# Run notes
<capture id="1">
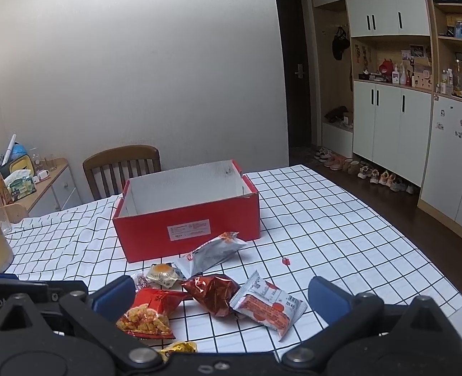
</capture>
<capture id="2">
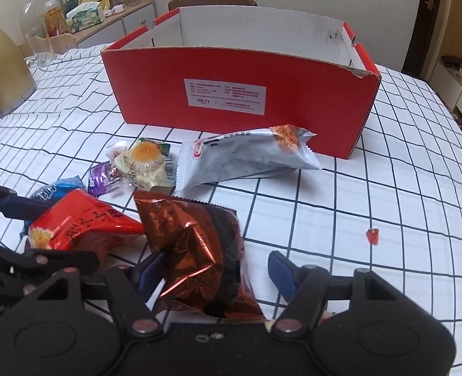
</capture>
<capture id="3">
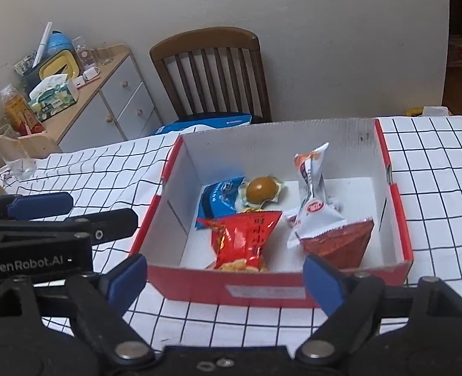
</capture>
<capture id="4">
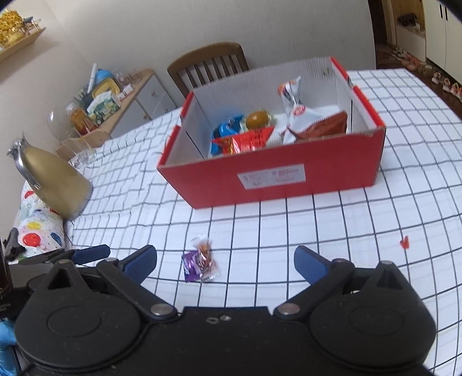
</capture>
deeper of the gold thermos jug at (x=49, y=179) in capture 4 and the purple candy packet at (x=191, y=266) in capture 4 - The gold thermos jug
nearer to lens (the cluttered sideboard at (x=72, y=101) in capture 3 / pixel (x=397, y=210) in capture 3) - Pixel (x=397, y=210) in capture 3
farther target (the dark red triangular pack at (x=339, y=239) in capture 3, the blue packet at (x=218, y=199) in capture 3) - The blue packet
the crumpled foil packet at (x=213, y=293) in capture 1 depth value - 36.2 cm
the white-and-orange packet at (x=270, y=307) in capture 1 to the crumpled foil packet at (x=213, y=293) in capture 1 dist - 8.6 cm
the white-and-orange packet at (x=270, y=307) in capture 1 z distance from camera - 32.9 cm
